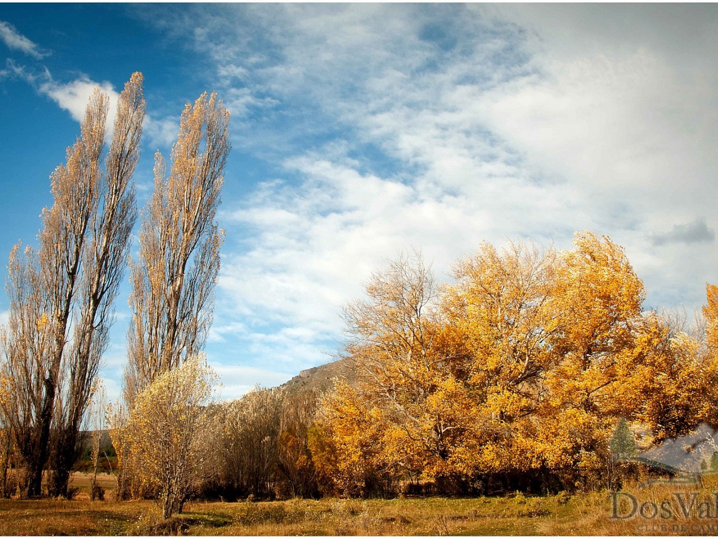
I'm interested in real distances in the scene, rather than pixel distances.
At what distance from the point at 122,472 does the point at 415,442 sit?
14.5m

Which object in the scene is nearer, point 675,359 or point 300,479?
point 675,359

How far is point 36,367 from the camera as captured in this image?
64.8 feet

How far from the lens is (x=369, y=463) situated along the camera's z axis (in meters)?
21.1

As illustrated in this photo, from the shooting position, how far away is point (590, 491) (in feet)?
52.0

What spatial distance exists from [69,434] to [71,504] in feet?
16.5

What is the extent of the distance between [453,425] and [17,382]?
20.2 meters

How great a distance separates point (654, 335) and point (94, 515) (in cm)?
2139

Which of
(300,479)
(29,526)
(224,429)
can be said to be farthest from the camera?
(300,479)

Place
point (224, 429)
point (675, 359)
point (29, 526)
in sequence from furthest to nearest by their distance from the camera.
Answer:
point (224, 429), point (675, 359), point (29, 526)

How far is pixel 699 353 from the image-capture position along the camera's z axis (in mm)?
27105

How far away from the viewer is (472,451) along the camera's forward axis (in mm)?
18665

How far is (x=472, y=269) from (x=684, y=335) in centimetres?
1462

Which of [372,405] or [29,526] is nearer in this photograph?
[29,526]

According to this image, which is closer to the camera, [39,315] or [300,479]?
[39,315]

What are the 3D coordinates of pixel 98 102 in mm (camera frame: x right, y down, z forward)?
(-14444, -9265, 23573)

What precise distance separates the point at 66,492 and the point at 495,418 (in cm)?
1942

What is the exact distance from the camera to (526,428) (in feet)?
59.3

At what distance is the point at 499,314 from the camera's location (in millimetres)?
20758

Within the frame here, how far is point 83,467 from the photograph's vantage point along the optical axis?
3758cm

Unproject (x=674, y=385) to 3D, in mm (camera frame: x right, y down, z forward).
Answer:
(12687, 4663, 16793)

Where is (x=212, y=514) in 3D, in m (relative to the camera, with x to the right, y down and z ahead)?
(-5.06, 8.49, 14.66)

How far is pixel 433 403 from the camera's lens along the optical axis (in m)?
19.1
